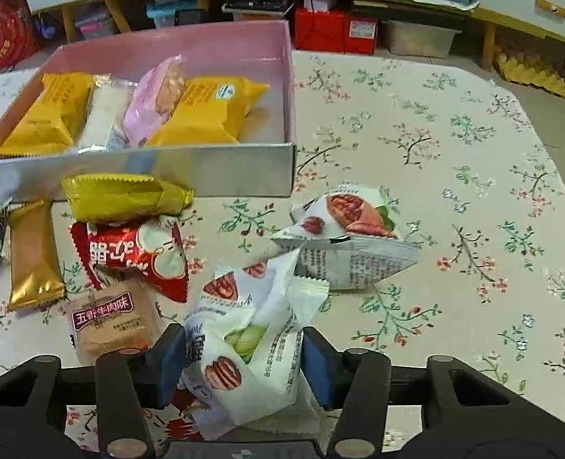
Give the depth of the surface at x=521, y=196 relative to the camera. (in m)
About 0.274 meters from the camera.
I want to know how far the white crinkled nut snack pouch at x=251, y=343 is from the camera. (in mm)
I'd say 126 millimeters.
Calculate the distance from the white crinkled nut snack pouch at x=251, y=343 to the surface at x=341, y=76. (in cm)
Estimated: 31.2 centimeters.
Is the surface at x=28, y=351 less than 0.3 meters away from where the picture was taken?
Yes.
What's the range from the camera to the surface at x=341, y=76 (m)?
About 0.363 meters from the camera.
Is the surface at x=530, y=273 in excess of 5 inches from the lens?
Yes.
